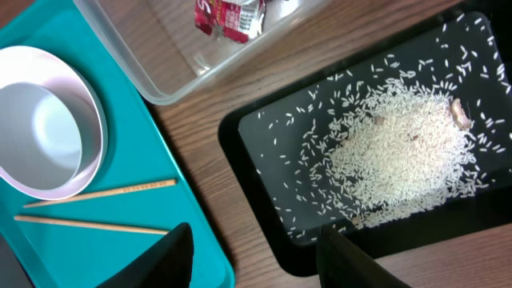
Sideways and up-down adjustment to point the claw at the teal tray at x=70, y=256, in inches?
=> left by 10.6 inches, down by 9.2 inches
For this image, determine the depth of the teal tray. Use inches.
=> 14.7 inches
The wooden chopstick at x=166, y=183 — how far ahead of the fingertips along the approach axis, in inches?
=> 7.7 inches
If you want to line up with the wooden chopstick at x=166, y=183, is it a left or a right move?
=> left
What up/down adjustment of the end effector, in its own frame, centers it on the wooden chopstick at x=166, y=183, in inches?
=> down by 4.1 inches
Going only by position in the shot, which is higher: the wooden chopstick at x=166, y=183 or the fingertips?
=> the wooden chopstick at x=166, y=183
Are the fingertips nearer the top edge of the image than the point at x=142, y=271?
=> yes
